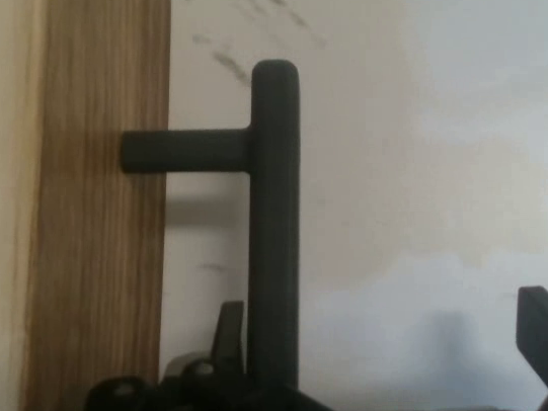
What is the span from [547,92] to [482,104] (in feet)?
0.081

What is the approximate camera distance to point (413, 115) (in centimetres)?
25.2

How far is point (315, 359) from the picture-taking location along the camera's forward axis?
241 mm

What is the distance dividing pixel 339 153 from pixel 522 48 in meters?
0.084

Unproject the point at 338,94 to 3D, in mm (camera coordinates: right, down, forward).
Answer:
(27, -46, 257)

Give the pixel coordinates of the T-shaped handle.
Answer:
(274, 221)

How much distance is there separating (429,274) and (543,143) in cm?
6.8

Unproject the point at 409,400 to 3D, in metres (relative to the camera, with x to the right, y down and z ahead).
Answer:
(0.052, 0.075, 0.236)

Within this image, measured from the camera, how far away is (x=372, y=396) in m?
0.238

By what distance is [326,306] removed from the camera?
0.244 m

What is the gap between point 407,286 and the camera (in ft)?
0.794

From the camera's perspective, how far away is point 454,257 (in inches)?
9.52

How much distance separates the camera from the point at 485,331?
0.776ft

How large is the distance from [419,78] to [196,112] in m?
0.094

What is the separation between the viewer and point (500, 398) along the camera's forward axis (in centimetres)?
23.2
